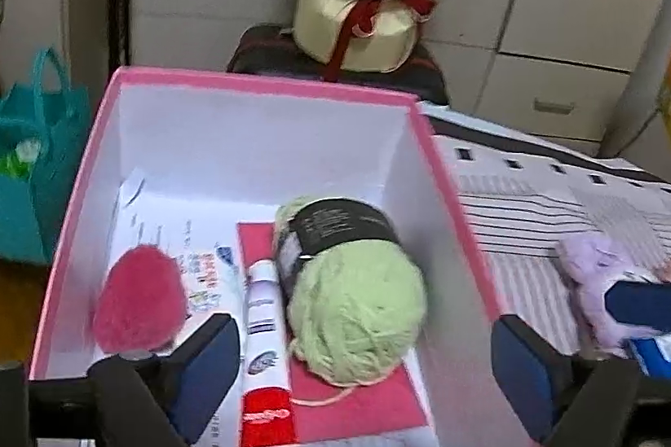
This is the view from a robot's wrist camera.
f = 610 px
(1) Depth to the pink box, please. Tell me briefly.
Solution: 419mm, roughly.
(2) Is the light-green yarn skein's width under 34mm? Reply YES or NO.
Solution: NO
